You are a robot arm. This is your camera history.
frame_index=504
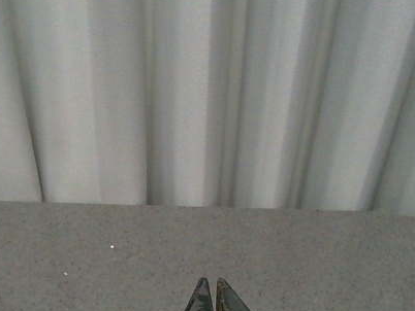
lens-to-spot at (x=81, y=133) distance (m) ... 0.61
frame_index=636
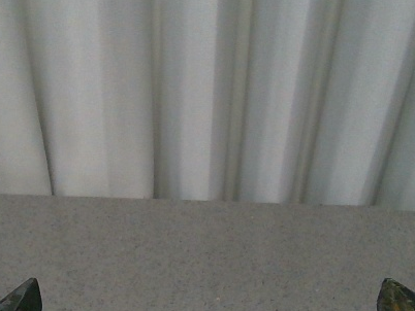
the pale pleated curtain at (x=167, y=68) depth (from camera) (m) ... 0.63
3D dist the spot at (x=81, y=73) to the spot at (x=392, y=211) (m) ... 0.55
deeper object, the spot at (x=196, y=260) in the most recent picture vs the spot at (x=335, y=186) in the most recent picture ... spot at (x=335, y=186) in the most recent picture
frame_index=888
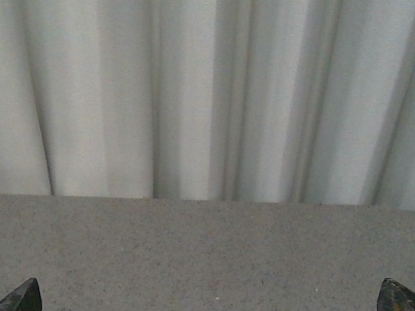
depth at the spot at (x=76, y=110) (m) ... 0.62
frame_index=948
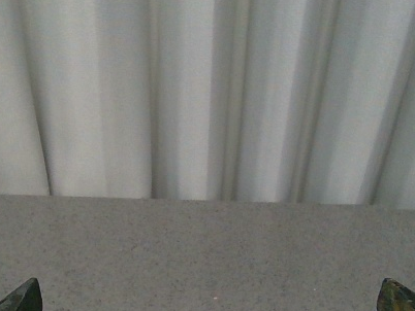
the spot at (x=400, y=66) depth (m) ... 0.63
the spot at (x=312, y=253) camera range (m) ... 0.58
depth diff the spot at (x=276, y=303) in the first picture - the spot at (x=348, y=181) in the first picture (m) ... -0.21
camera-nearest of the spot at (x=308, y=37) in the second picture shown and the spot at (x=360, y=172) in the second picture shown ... spot at (x=308, y=37) in the second picture shown
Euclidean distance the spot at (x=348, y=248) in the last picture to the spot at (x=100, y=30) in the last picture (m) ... 0.46
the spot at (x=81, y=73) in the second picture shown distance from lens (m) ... 0.60
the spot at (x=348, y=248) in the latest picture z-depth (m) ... 0.60
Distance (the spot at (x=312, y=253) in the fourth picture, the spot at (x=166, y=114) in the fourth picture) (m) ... 0.30
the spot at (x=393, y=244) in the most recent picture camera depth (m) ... 0.62
